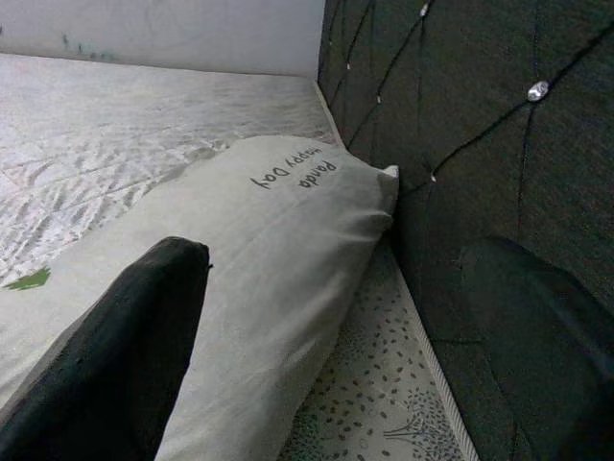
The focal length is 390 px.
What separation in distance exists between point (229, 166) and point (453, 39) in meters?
0.319

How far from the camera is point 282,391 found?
1.042 feet

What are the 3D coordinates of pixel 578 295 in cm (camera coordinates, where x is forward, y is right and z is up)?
(7.1, 4.9, -1.2)

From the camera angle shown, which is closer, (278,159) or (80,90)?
(278,159)

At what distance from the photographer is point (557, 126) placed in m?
0.315

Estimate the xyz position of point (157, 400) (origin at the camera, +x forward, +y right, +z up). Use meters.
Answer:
(0.073, -0.028, -0.032)

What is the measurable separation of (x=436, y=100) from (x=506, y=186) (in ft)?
0.624

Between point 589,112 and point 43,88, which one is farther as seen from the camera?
point 43,88

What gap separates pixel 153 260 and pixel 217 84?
1.245 m

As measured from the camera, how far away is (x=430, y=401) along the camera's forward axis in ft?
1.471

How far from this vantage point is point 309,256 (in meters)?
0.420

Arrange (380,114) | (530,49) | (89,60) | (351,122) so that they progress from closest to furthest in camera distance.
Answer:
(530,49)
(380,114)
(351,122)
(89,60)

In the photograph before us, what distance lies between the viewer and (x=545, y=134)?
1.078 ft

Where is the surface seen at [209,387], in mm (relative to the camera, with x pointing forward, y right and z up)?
(292, -73, -119)

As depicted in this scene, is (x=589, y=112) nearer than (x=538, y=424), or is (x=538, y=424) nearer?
(x=538, y=424)

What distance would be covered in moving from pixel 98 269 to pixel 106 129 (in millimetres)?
656

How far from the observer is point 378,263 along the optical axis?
2.031 feet

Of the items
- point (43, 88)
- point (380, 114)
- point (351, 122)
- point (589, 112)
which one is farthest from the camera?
point (43, 88)

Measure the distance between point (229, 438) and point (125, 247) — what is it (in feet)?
0.700

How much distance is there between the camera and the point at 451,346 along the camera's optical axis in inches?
18.28

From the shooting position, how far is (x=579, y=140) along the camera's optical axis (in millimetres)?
295

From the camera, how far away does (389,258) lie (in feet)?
2.066
